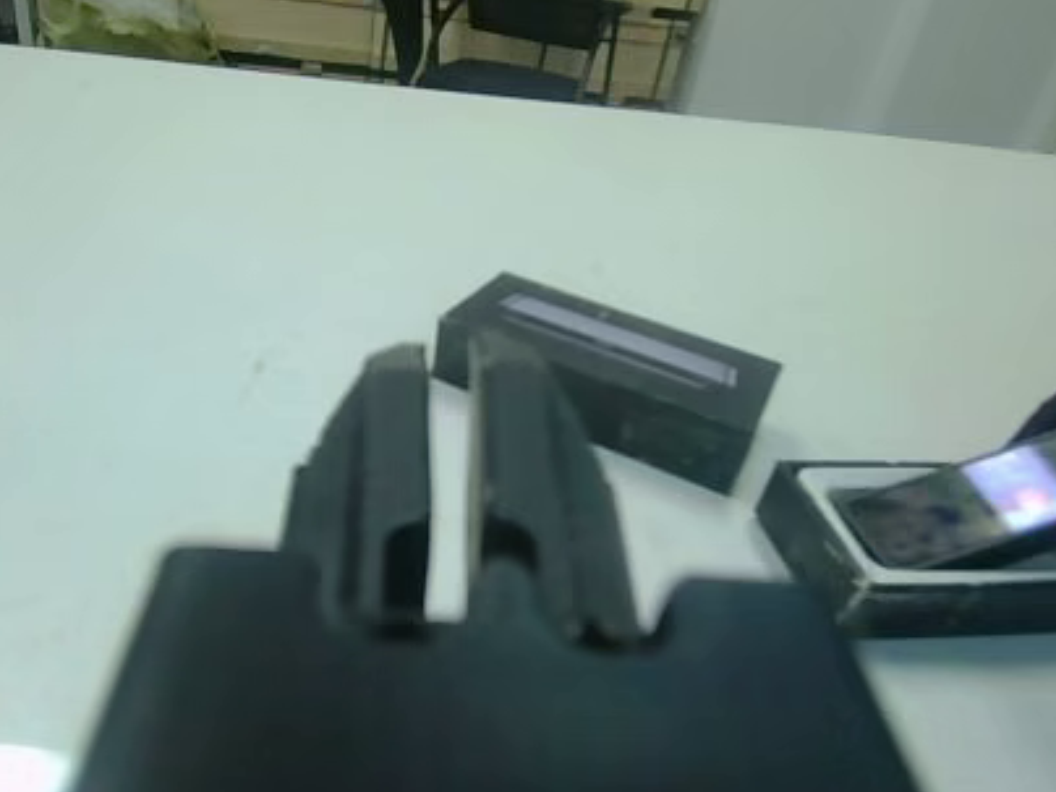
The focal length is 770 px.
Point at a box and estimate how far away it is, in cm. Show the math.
Location: (665, 396)
Opposite edges: (450, 310), (754, 430)
Size in the image = sqrt((754 - 450)^2 + (430 - 310)^2) = 327 px
Real size: about 10.9 cm
Depth = focal length * real size / size in the image = 770 * 10.9 / 327 = 25.7 cm
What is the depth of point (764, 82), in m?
2.67
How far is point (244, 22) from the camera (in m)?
2.55
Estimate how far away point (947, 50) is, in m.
2.48
